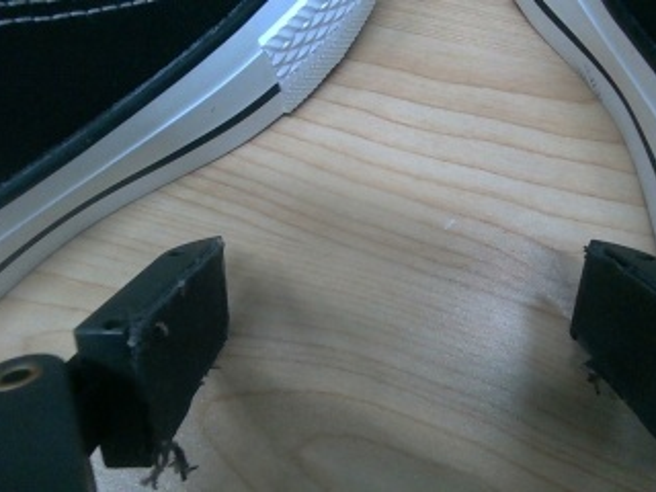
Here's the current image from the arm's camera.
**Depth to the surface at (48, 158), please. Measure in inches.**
Somewhere near 3.6 inches.

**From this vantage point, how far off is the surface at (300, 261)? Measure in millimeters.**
Close to 113 millimeters.

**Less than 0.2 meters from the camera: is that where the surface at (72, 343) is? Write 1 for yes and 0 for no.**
1

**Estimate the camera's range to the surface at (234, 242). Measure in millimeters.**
The depth is 117 millimeters.

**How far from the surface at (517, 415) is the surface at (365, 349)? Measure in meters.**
I get 0.035 meters.

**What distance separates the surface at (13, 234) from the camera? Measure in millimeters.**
Somewhere near 97 millimeters.

